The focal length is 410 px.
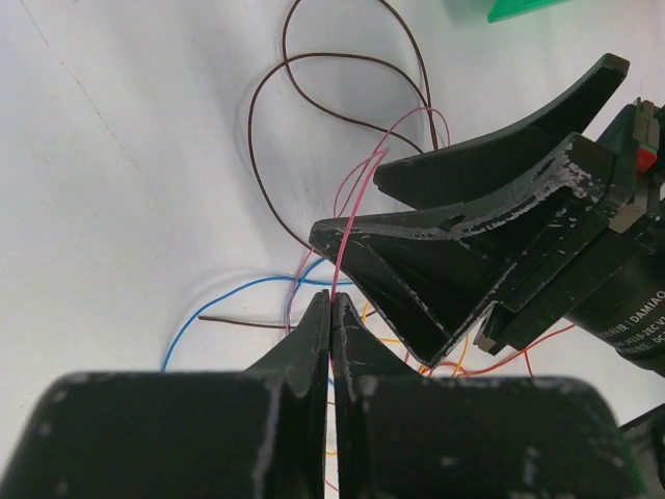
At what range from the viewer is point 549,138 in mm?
175

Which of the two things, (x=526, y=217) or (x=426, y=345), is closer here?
(x=526, y=217)

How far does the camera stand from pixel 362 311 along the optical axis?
284mm

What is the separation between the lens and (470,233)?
0.132 m

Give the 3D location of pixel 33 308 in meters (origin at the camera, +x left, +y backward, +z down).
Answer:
(0.174, -0.232, 0.032)

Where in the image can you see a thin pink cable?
(355,208)

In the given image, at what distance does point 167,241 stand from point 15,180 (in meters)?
0.084

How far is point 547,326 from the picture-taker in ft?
0.483

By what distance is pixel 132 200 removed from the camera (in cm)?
23.4

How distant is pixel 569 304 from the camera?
0.135 metres

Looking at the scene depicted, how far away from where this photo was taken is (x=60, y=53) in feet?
0.694

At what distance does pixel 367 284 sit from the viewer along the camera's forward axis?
183 mm

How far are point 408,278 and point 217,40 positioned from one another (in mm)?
175

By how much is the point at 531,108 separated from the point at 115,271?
11.67 inches

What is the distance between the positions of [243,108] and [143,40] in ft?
0.204

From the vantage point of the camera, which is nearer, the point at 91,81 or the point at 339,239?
the point at 339,239

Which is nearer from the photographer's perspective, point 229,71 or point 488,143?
point 488,143

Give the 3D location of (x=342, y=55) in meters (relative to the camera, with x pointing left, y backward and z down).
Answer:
(-0.004, -0.247, -0.120)
